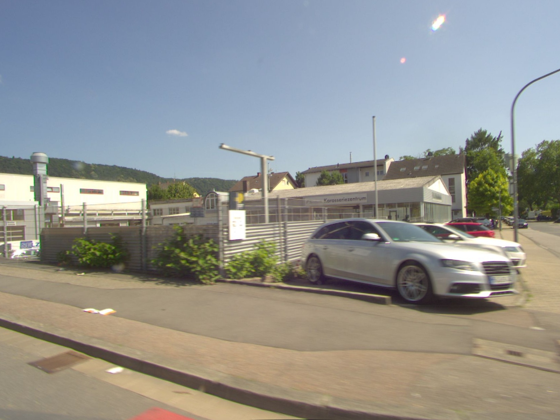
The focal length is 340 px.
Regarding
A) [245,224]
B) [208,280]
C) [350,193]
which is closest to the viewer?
[208,280]

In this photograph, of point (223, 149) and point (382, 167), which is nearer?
point (223, 149)

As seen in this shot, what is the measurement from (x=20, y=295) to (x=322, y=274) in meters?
6.14

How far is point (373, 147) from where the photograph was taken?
14.8 m

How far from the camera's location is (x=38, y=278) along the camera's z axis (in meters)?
8.65

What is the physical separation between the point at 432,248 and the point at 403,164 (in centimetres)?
6550

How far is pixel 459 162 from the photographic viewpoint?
6016cm

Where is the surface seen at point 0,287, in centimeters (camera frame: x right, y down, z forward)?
(-627, 168, 790)

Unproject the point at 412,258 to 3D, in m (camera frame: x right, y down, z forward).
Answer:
(2.06, 0.72, 5.24)

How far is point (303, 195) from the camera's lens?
33653 mm

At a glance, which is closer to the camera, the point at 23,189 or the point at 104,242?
the point at 104,242

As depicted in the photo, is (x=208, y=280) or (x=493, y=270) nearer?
(x=493, y=270)

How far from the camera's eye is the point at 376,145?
49.0 ft

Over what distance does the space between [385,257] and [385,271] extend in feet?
0.74

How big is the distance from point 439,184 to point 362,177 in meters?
35.6

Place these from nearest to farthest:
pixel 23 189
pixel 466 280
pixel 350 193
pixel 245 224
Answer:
pixel 466 280 → pixel 245 224 → pixel 350 193 → pixel 23 189

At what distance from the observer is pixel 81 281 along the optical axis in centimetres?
788

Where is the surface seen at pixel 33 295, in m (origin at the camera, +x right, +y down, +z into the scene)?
(-4.83, 1.63, 6.88)

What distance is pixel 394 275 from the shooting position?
553 centimetres

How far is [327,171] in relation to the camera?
237 feet

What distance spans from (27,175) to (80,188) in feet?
27.6

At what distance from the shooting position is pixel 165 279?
7574 mm

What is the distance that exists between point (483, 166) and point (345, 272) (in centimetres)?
7122
